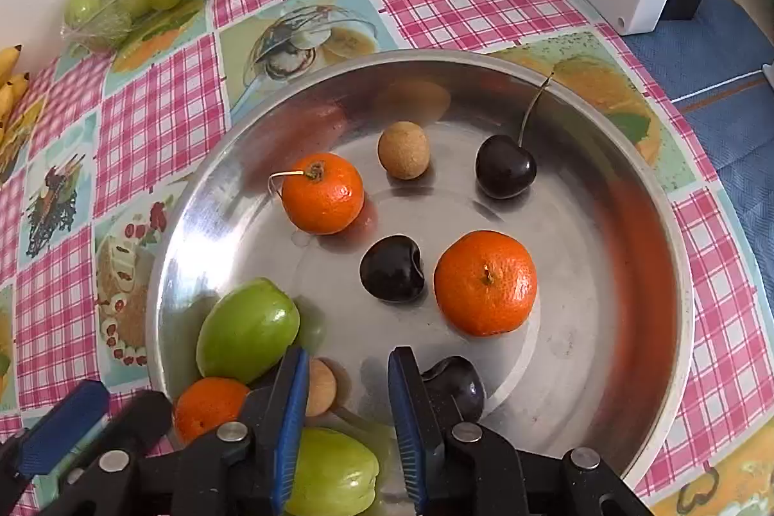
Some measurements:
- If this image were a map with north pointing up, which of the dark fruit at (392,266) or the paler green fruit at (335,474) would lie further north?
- The dark fruit
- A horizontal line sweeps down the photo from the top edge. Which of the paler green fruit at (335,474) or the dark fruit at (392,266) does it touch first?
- The dark fruit
